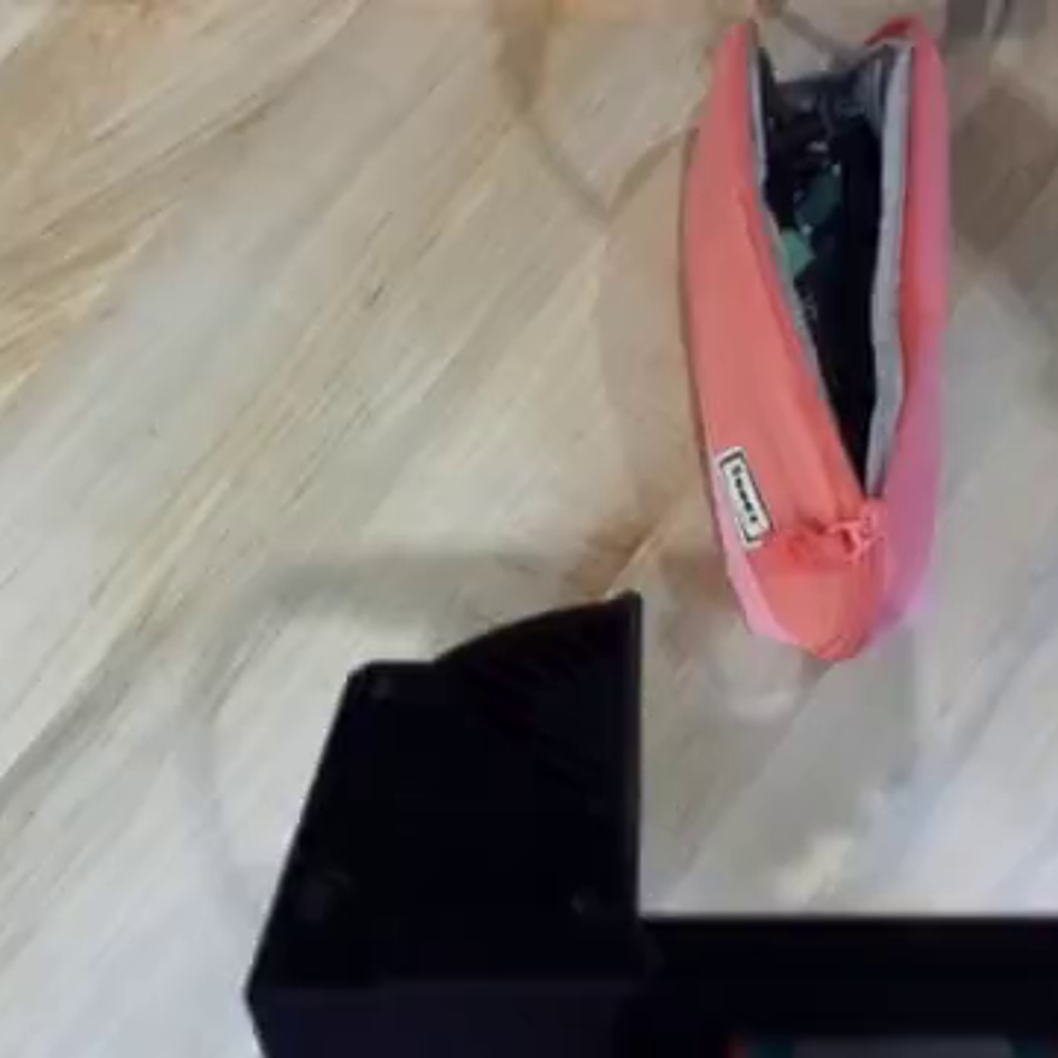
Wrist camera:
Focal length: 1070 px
- the small white label z distance from camera: 397 mm.
- object width the bag: 94 mm.
- longest side of the bag: 224 mm.
- line length the small white label at (733, 468) to the bag at (818, 224): 107 mm.
